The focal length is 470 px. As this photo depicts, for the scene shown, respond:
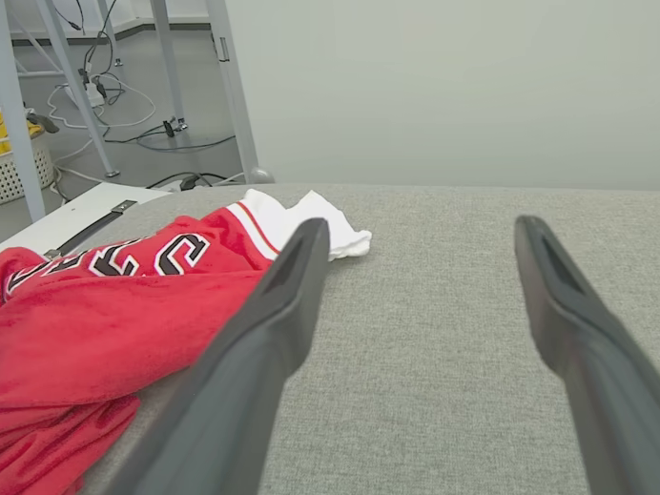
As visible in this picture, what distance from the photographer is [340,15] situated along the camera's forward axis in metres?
0.60

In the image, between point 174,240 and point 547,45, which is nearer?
point 174,240

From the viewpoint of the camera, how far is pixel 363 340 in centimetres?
30.1

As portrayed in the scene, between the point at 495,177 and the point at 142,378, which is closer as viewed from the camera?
the point at 142,378

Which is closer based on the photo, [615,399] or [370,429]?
[615,399]

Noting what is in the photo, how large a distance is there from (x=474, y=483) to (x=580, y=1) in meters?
0.55

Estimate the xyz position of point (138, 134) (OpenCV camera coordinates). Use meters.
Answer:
(-0.646, -0.392, 1.661)

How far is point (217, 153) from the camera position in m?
1.48

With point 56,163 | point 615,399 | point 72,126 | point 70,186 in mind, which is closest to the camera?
point 615,399

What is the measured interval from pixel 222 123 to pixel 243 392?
1.71 metres

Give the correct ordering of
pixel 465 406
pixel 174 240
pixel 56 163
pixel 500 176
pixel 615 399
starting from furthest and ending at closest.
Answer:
pixel 56 163 > pixel 500 176 > pixel 174 240 > pixel 465 406 > pixel 615 399

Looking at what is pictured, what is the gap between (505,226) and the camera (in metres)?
0.38

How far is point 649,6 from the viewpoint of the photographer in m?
0.48

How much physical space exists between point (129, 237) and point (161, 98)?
1671 mm

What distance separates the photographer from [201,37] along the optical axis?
9.451 ft

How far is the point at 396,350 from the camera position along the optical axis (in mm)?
291

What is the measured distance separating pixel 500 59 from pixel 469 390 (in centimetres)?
47.8

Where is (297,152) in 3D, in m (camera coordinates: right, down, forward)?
(-0.052, -0.155, 0.754)

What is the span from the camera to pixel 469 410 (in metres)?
0.25

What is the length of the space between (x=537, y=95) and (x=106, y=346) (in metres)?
0.57

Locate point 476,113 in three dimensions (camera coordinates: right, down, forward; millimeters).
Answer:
(207, -192, 628)

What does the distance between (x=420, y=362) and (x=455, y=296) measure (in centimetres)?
6.2

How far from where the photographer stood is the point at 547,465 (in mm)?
223
